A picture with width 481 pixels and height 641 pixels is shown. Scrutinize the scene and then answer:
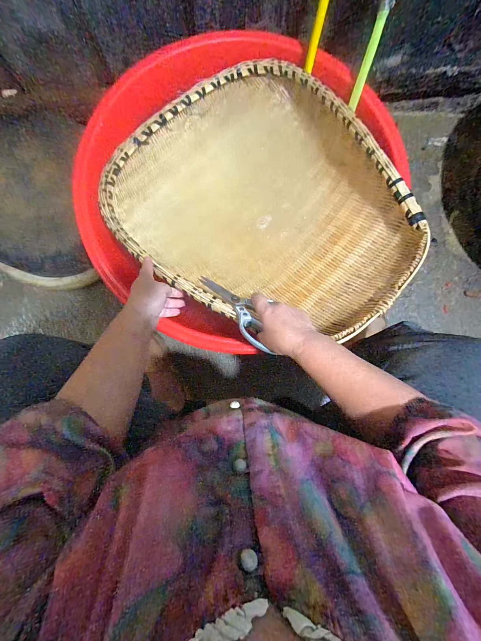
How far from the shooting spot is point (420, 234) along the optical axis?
1.667 feet

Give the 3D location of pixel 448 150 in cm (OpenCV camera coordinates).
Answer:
(71.3, -58.3, 94.1)

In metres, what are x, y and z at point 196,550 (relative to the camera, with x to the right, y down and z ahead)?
(-0.025, 0.134, 0.160)

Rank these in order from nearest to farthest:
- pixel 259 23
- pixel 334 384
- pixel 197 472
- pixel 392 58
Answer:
pixel 197 472
pixel 334 384
pixel 259 23
pixel 392 58

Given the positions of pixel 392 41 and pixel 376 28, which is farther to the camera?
pixel 392 41

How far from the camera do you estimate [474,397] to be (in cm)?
32.3

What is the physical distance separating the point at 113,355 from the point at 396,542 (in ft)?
1.08

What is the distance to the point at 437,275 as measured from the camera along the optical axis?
2.792 ft

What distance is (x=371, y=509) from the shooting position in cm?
17.8

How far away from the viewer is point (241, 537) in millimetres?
173

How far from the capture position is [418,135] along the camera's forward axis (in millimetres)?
866

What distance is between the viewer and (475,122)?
0.86 m

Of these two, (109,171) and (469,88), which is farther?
(469,88)

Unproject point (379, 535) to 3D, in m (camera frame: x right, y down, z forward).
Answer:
(0.083, 0.129, 0.165)

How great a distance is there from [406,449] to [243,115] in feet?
2.67

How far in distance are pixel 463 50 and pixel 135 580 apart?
47.19 inches

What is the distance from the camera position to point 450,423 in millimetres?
258

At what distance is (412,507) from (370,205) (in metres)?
0.58

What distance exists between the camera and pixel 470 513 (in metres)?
0.21

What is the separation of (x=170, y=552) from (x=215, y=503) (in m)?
0.04

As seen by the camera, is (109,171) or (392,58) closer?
(109,171)

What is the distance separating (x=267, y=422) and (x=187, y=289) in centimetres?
31.4

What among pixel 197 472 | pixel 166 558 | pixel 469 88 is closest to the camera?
pixel 166 558
